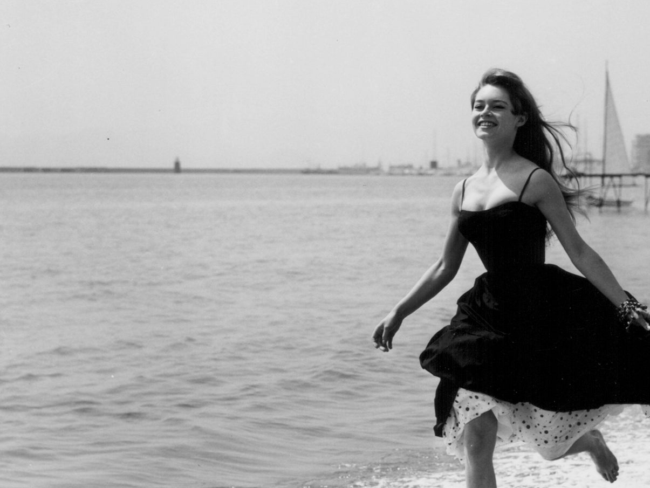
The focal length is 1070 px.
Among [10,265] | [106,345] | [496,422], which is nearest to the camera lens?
[496,422]

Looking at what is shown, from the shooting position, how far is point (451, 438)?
12.1ft

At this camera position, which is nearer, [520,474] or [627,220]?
[520,474]

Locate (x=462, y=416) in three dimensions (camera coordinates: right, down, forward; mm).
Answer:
(467, 586, 3608)

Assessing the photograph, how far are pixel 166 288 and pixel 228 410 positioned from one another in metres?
12.3

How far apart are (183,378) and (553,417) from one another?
714 cm

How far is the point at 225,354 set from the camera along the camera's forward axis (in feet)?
39.2

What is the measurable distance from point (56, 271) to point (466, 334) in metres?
22.1

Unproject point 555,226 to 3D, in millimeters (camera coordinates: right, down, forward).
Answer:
(775, -58, 3547)

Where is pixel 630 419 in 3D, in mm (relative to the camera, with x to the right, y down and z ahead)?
(2147, 1232, 7369)

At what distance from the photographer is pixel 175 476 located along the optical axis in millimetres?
6464

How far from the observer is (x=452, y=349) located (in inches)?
142

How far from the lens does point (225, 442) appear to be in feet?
24.5

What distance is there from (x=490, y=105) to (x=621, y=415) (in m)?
4.43

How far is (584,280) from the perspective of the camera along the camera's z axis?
11.8 ft

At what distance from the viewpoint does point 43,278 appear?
23.0m

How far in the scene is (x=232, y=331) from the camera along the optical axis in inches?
550

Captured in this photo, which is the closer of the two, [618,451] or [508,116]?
[508,116]

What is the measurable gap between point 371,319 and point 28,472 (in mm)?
8868

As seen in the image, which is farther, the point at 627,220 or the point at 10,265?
the point at 627,220

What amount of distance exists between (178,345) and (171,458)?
19.2 feet

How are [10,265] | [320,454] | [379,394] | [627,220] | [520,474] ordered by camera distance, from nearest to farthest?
[520,474] < [320,454] < [379,394] < [10,265] < [627,220]

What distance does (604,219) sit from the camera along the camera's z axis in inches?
2489
